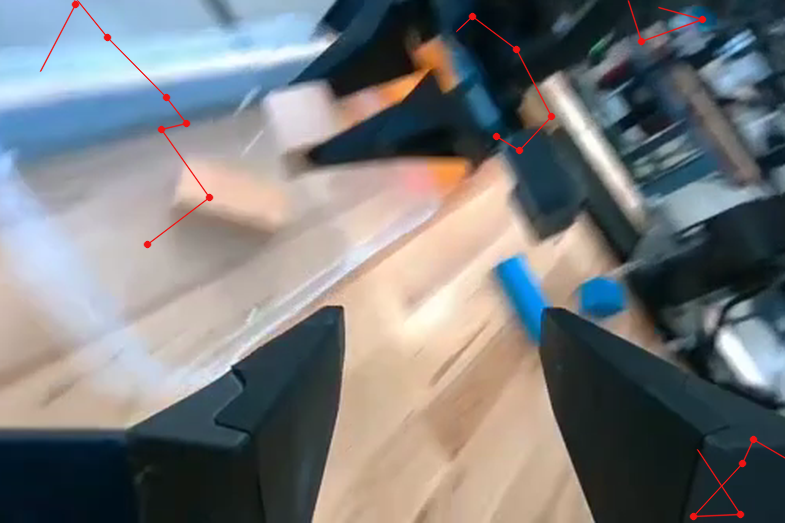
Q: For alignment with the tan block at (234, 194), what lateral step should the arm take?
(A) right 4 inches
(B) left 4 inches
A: (B)
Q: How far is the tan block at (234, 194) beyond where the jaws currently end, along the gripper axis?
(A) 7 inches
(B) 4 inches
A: (A)
